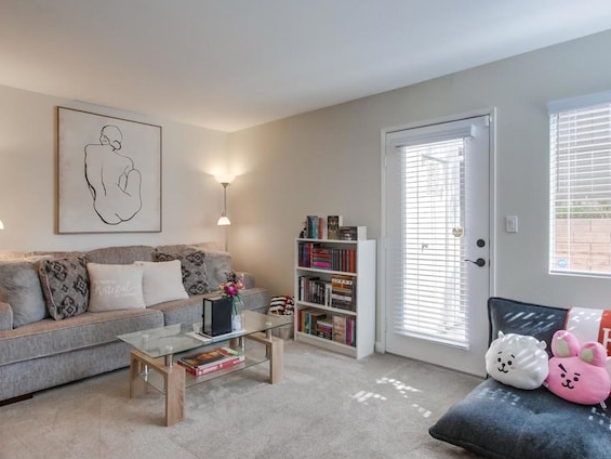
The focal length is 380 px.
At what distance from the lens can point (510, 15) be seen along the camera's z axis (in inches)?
86.5

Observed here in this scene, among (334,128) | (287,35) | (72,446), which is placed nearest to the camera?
(72,446)

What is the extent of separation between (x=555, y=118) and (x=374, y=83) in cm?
141

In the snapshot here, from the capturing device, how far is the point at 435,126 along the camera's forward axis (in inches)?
123

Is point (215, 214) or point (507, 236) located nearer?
point (507, 236)

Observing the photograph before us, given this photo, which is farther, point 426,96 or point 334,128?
point 334,128

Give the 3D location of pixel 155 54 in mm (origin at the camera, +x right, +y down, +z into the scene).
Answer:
(-1058, -1231, 2747)

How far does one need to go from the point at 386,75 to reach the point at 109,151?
2.84 m

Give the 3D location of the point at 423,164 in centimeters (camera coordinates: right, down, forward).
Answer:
(99, -55, 319)

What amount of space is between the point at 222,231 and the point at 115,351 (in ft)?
7.39

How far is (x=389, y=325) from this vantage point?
11.3 feet

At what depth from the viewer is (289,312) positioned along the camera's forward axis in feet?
13.3

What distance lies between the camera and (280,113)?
13.7 feet

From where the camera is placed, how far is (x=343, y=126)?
3781mm

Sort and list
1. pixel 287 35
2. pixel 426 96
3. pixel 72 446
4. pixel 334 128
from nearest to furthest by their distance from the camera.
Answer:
pixel 72 446
pixel 287 35
pixel 426 96
pixel 334 128

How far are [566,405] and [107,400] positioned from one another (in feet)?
9.06

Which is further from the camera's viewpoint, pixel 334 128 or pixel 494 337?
pixel 334 128

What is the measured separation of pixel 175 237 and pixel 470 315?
10.8 ft

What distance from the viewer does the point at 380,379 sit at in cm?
288

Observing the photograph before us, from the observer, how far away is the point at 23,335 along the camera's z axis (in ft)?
8.50

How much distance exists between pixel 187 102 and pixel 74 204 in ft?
4.84

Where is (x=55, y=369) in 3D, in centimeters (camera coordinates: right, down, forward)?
(-174, 98, 271)

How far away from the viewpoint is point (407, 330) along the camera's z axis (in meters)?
3.30
